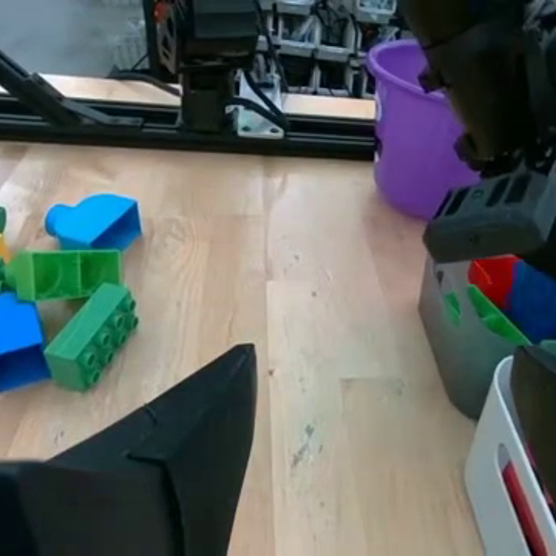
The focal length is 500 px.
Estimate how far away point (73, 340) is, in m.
0.288
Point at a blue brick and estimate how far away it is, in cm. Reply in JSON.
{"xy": [10, 332], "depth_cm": 28.4}
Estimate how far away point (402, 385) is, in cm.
33.2
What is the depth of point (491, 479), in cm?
24.6
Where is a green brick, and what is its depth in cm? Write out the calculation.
Position in the image: (93, 337)
Endpoints: (56, 382), (130, 296)
Span in pixels = √((130 − 56)² + (382 − 296)²) = 113 px
Actual span ≈ 6.6 cm
Depth = focal length × actual span ÷ span in pixels = 500 × 6.6 ÷ 113 = 29.2 cm
